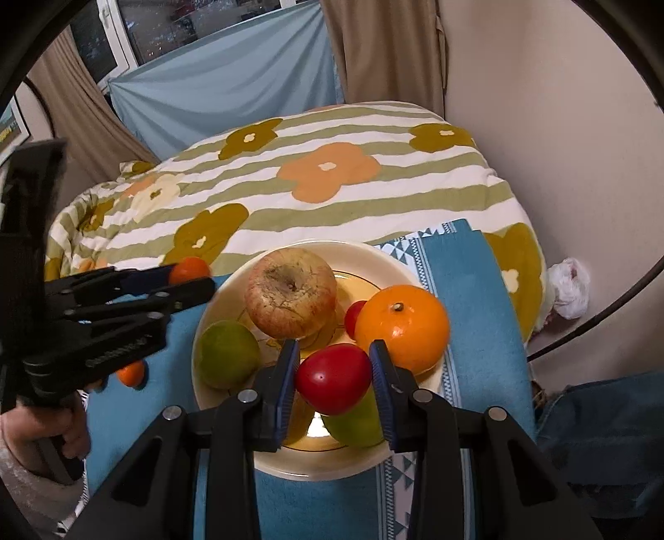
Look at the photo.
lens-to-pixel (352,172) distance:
64.5 cm
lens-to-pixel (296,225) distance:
58.0 cm
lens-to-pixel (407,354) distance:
13.4 cm
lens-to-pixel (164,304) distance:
12.2 cm
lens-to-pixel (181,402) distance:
20.0 cm
